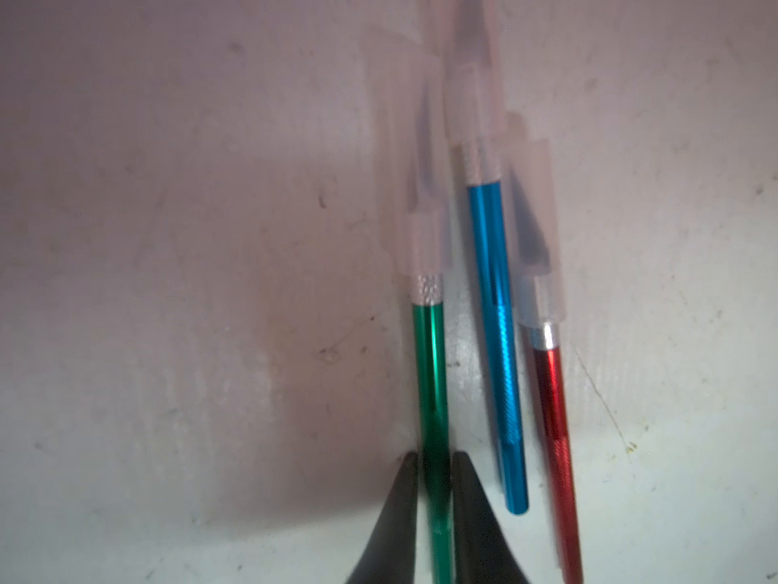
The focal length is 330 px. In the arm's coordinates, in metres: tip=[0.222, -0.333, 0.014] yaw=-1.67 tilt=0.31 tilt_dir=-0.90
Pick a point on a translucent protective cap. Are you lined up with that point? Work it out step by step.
Translucent protective cap: pixel (528, 191)
Spot straight below the gripper: (434, 471)
Gap right in the image ~ 0.023 m
Gap up in the image ~ 0.074 m
Image right, in the arm's axes = (cos(yaw), sin(yaw)) = (cos(-1.67), sin(-1.67)) = (-0.099, -0.995)
Image up, in the arm's axes = (-sin(yaw), cos(yaw)) = (0.995, -0.099)
Move = gap right * image right + gap up * image up = 0.023 * (-0.099, -0.995) + 0.074 * (0.995, -0.099) = (0.071, -0.030) m
Goal = tip + move = (0.222, -0.333) + (0.071, -0.030) = (0.293, -0.363) m
Length of the move = sqrt(0.071**2 + (-0.030)**2) = 0.077 m
Lined up (within 0.02 m)? 0.077 >= 0.02, so no
